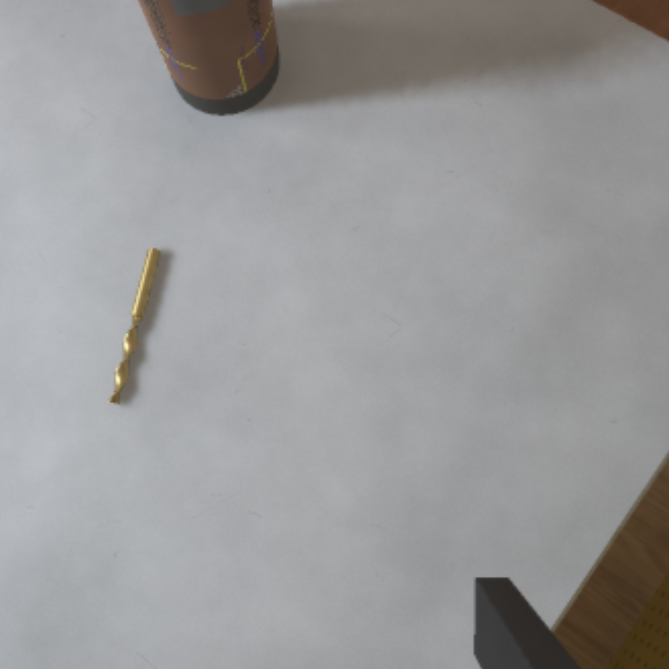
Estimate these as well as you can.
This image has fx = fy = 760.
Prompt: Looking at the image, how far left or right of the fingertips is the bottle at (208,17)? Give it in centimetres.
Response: left by 1.2 centimetres

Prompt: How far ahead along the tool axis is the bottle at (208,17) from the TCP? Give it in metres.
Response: approximately 0.144 metres

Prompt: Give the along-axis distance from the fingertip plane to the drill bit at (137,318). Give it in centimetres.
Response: approximately 18.6 centimetres

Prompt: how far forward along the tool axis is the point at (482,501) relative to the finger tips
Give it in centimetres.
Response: approximately 15.4 centimetres

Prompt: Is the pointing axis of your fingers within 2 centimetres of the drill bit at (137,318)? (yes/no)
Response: no

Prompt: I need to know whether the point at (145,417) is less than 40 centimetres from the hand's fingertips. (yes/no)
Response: yes

